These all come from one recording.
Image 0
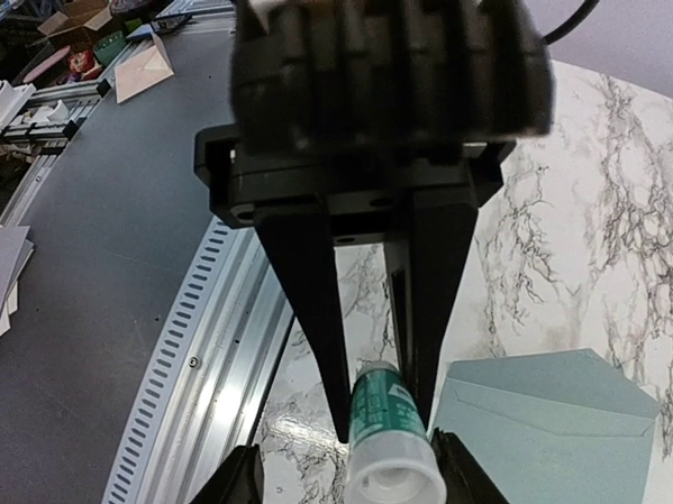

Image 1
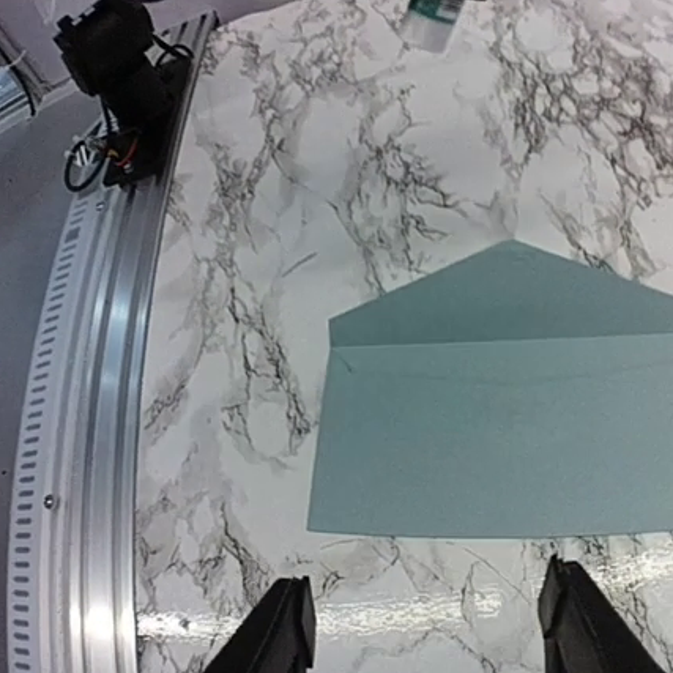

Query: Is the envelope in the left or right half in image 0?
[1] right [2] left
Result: 1
